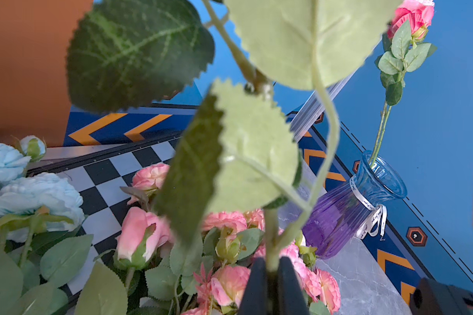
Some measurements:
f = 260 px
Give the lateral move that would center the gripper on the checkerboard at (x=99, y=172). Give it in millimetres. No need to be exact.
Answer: Something like 250 mm left.
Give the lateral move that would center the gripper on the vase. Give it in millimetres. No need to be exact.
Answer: Something like 135 mm right.
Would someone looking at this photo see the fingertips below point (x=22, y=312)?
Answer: No.
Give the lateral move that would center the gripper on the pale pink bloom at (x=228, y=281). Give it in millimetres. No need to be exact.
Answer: Something like 47 mm left.
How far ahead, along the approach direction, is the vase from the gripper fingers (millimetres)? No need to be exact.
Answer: That'd be 311 mm.
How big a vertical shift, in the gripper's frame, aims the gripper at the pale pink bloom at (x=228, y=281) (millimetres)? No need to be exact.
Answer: 173 mm down in the tool frame.
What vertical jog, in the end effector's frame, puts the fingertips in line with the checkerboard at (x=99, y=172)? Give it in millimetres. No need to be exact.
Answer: Move the gripper 139 mm down.
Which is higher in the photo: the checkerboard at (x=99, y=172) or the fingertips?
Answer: The checkerboard at (x=99, y=172) is higher in the photo.
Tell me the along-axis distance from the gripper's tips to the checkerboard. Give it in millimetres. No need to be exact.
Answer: Something like 241 mm.
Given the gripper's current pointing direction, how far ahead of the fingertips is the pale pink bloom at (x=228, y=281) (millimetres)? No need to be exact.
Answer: Close to 111 mm.
